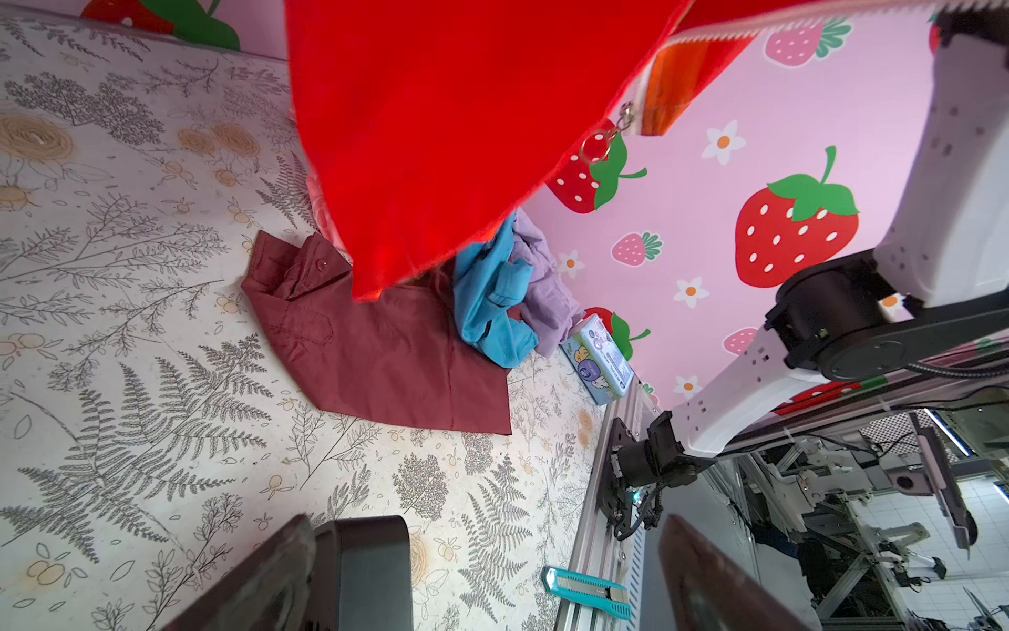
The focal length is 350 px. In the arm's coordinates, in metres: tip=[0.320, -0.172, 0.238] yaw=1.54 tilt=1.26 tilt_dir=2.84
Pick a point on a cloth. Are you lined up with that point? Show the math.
Cloth: pixel (380, 360)
Spot straight below the gripper: (269, 599)
Offset right in the picture ≈ 0.034 m
Offset up in the picture ≈ 0.187 m
Picture right, in the arm's axes = (cos(yaw), sin(yaw)) = (cos(1.54), sin(1.54)) = (0.031, 1.000)
Picture up, in the arm's axes = (-sin(yaw), cos(yaw)) = (-1.000, 0.031)
Move = offset right × picture right + offset up × picture up = 0.034 × (0.031, 1.000) + 0.187 × (-1.000, 0.031) = (-0.186, 0.040) m
Target = tip + move = (0.320, -0.172) + (-0.186, 0.040) = (0.134, -0.132) m
Distance to move = √((-0.186)² + 0.040²) = 0.190 m
Lined up (within 0.02 m)? 0.190 ≥ 0.02, so no
